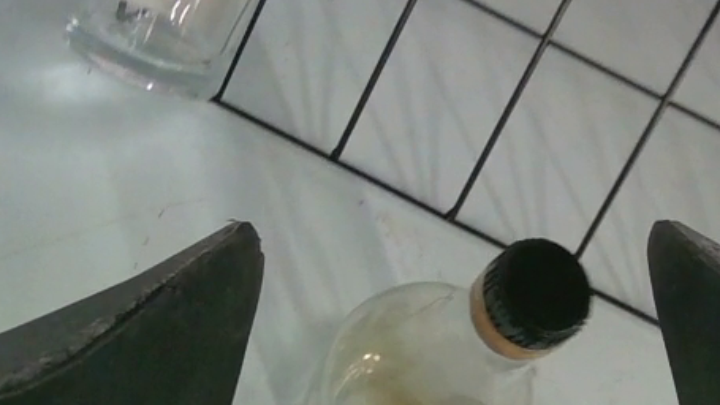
Query: Not the length, the width: how wide is the black cap? Answer in millimetres. Number only.
Result: 29
